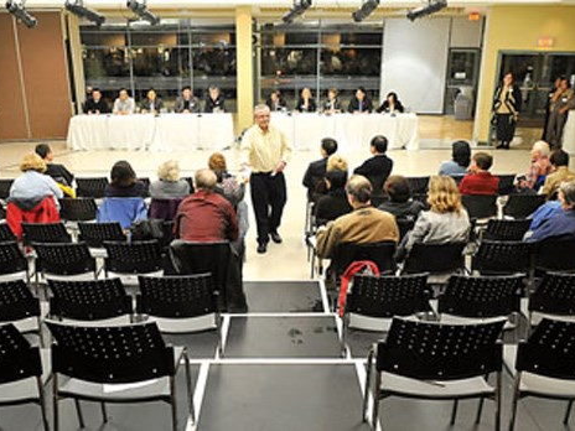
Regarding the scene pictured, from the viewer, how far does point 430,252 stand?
4.20 meters

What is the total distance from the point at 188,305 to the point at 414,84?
15.7 m

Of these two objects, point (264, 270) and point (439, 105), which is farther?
point (439, 105)

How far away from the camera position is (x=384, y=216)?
4199 mm

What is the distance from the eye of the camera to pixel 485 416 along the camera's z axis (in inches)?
130

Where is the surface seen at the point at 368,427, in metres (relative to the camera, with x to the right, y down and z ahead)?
(0.45, 1.18, 3.19)

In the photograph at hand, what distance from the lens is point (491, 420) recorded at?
3.27 m

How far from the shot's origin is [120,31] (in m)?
16.8

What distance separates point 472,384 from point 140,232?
2885 millimetres

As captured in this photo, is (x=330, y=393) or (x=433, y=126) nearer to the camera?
(x=330, y=393)

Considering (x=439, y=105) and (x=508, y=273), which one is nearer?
(x=508, y=273)

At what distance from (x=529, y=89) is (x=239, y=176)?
1088cm

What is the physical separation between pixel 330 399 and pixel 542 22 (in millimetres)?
11448

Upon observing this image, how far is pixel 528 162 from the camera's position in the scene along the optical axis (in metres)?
11.5

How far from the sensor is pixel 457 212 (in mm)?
4380

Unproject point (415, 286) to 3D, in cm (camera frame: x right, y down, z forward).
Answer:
(81, 45, 363)

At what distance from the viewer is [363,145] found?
1189 centimetres

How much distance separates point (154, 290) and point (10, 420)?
3.51 feet

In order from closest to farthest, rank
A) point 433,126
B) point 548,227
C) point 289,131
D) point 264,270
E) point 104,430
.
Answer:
point 104,430
point 548,227
point 264,270
point 289,131
point 433,126

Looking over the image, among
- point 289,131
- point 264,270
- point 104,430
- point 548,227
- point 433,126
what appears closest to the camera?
point 104,430

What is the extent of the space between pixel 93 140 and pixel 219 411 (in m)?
9.78

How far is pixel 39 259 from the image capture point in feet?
14.7

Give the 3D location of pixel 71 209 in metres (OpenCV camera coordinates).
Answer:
(-2.24, -0.06, 5.88)
